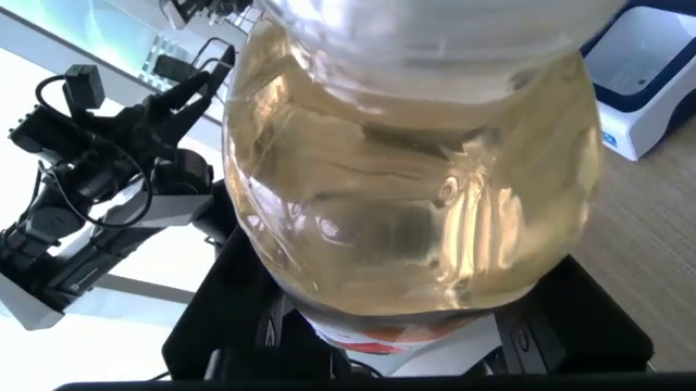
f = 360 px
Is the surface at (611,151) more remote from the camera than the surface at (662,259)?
yes

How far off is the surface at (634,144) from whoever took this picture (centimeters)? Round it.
approx. 29 cm

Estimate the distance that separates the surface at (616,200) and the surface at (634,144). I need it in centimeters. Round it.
approx. 6 cm

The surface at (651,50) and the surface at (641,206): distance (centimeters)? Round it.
approx. 13 cm

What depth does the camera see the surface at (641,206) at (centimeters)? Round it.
approx. 30 cm

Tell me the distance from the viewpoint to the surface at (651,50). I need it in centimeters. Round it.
approx. 29 cm

